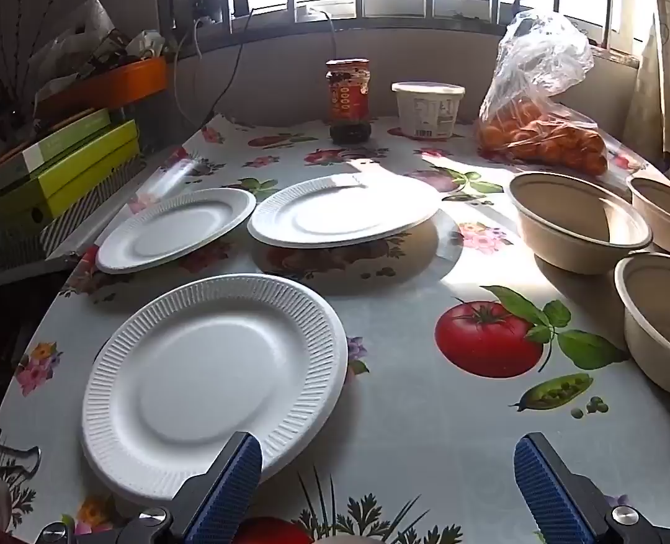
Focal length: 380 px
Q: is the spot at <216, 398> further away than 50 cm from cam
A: No
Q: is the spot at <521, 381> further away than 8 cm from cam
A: Yes
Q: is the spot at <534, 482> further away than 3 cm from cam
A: Yes
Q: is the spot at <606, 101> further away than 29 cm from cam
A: Yes
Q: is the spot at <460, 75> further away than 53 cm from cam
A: Yes
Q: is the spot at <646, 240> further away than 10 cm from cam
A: Yes
